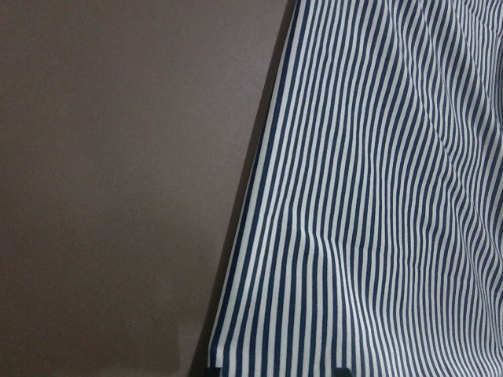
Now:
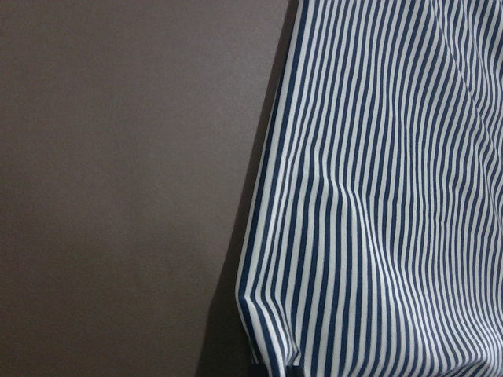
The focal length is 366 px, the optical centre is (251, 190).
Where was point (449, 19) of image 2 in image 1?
[422, 71]
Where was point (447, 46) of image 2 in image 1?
[420, 98]
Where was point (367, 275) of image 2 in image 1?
[342, 323]
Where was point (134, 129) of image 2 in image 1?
[122, 192]
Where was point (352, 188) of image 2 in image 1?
[329, 239]
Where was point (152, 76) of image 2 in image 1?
[139, 141]
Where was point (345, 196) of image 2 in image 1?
[322, 247]
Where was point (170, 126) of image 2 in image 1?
[156, 187]
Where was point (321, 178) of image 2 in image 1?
[298, 231]
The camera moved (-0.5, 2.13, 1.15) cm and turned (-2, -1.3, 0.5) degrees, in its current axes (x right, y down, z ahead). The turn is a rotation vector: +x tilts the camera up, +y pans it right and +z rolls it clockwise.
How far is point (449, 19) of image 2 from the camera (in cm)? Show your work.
Same point in image 1: (422, 71)
Lens distortion: small
With the camera's turn undone = (422, 71) rotated by (2, 1.3, -0.5) degrees = (433, 54)
Parallax in y = 54 - 19 = 35 px
Pixels from centre = 54 - 190 = -136 px
Depth = (focal length × move down - pixels from centre × move ahead) / parallax = (366 × 2.13 - (-136) × 1.15) / 35 = (779.58 - (-156.4)) / 35 = 935.98 / 35 = 26.7 cm
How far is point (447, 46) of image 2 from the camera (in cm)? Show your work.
Same point in image 1: (420, 98)
Lens distortion: small
With the camera's turn undone = (420, 98) rotated by (2, 1.3, -0.5) degrees = (431, 82)
Parallax in y = 82 - 46 = 36 px
Pixels from centre = 82 - 190 = -108 px
Depth = (focal length × move down - pixels from centre × move ahead) / parallax = (366 × 2.13 - (-108) × 1.15) / 36 = (779.58 - (-124.2)) / 36 = 903.78 / 36 = 25.1 cm
